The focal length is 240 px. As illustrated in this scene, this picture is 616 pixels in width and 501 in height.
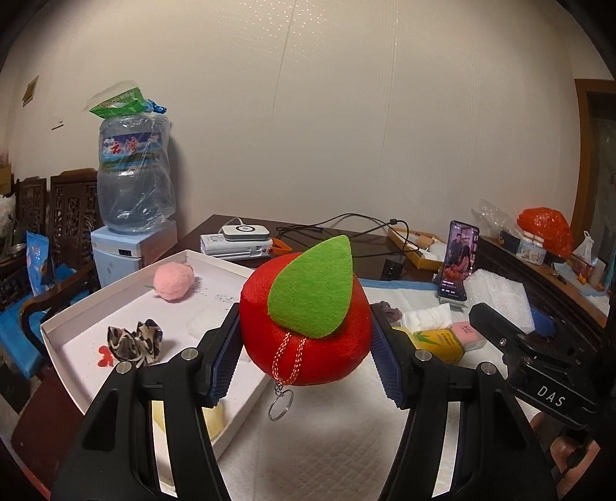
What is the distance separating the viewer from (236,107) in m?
0.69

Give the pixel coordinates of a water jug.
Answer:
[133, 177]

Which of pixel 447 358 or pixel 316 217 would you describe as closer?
pixel 447 358

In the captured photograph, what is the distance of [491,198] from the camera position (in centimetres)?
78.8

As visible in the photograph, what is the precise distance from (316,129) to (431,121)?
0.44 meters

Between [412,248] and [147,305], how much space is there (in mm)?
689

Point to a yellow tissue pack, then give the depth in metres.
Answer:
(438, 341), 0.266 metres

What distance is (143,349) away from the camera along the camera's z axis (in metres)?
0.19

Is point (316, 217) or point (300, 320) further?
point (316, 217)

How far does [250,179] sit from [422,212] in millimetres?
650

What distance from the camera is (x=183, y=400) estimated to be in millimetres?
52

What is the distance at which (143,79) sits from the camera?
60.6cm

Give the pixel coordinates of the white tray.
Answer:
[69,320]

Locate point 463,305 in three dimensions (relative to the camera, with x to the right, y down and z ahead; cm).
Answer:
(32.4, 10.9, 40.0)

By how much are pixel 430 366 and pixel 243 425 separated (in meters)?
0.18

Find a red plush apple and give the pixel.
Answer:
(308, 343)

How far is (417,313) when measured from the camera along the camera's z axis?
12.15 inches

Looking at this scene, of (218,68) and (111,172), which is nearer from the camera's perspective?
(111,172)

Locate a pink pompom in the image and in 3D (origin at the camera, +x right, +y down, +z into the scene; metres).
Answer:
(173,283), at (-0.188, 0.046, 0.301)

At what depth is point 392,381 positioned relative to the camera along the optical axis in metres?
0.07

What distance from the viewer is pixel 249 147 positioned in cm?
74.3

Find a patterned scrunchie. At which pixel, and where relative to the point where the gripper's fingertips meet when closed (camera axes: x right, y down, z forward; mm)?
(135, 343), offset (-168, 56, 48)

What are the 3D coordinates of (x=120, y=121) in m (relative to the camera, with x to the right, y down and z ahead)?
(-0.533, -0.376, 0.450)
